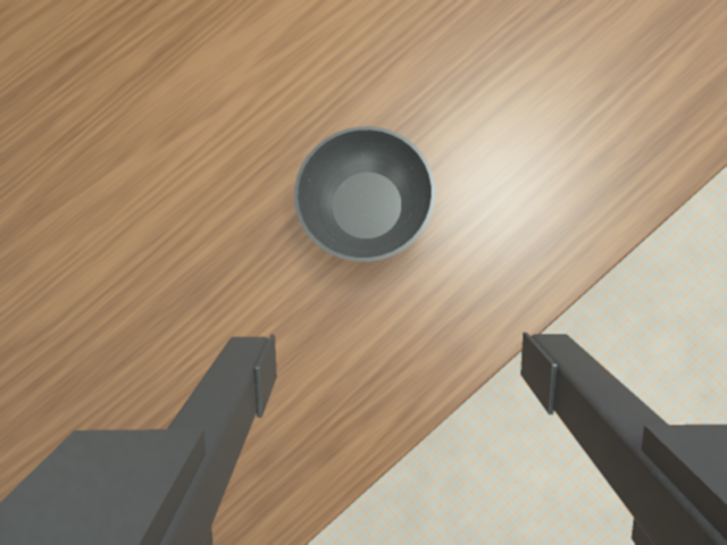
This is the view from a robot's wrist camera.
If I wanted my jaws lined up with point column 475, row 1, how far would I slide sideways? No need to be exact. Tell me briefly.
0.09 metres to the right, more or less.
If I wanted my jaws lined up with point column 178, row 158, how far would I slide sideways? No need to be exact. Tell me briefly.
0.17 metres to the left, more or less.
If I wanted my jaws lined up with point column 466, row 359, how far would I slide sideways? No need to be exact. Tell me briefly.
0.07 metres to the right, more or less.
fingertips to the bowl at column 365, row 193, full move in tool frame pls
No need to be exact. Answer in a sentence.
Shift 0.01 metres to the left, 0.02 metres up and 0.32 metres forward.
